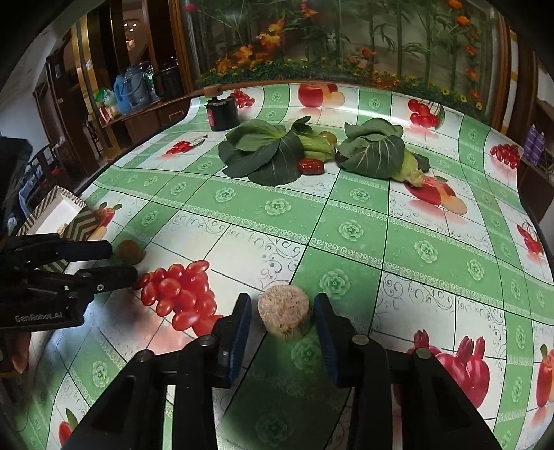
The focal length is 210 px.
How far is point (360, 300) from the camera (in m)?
0.128
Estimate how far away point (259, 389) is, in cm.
9.8
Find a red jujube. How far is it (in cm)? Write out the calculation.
Pixel: (311, 165)
Opposite edges: (298, 166), (324, 166)
Size in the image = 324 − 298 = 26 px
True size ≈ 2.7 cm
Depth = focal length × true size ÷ size in the image = 210 × 2.7 ÷ 26 = 21.8 cm
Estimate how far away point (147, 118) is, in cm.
103.3
